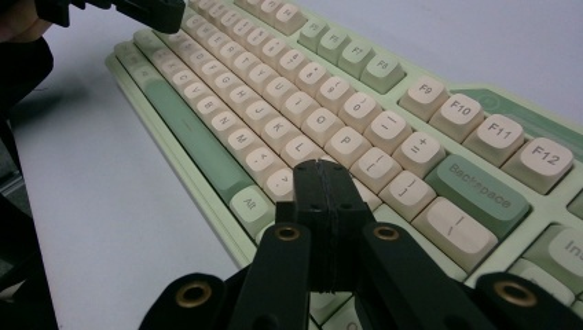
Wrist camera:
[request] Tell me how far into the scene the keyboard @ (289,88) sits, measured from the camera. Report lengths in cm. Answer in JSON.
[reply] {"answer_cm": 17.5}
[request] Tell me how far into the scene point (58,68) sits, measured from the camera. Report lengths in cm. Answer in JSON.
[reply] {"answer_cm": 30.0}
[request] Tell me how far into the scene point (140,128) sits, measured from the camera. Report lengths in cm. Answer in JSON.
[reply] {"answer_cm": 22.8}
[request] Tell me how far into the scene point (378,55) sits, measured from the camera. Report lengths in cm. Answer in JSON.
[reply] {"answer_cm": 16.5}
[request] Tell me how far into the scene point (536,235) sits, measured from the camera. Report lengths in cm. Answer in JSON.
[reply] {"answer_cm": 11.4}
